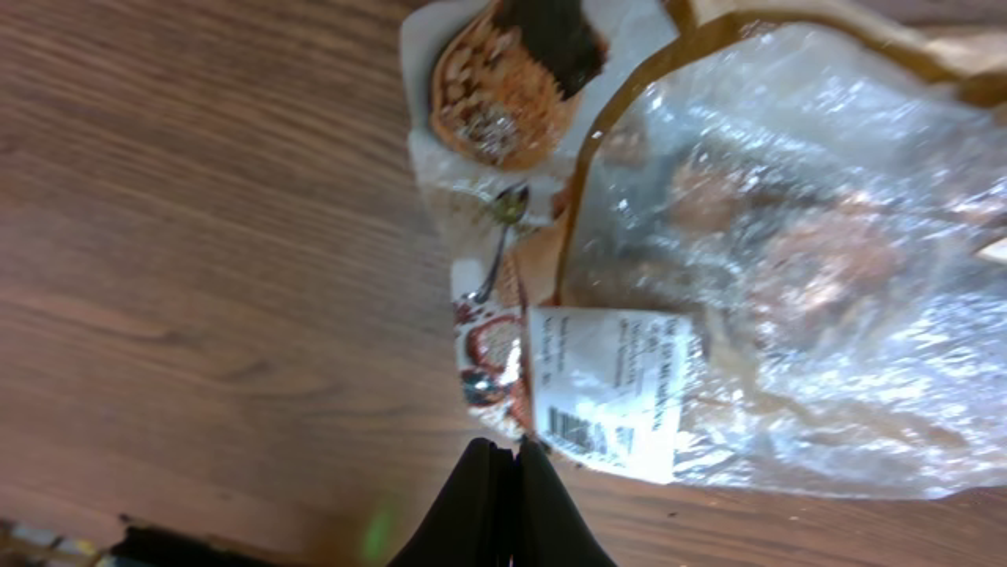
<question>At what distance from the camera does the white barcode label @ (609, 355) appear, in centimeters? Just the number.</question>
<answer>11.9</answer>
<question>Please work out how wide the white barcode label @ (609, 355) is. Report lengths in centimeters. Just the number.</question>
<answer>3.4</answer>
